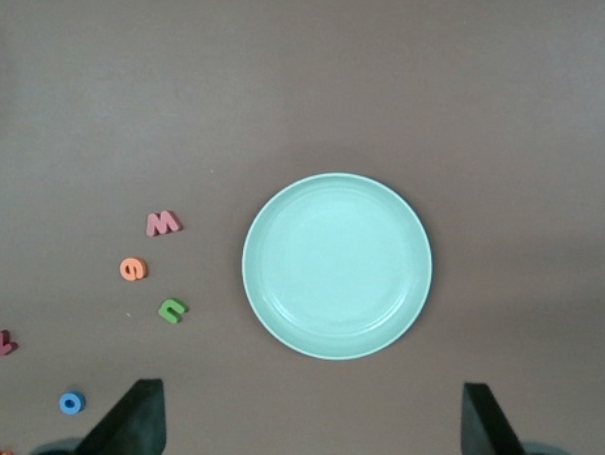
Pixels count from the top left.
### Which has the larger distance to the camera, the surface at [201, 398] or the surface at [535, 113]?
The surface at [201, 398].

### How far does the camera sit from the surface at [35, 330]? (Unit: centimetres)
60.7 cm.

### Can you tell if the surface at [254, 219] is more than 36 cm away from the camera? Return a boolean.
True

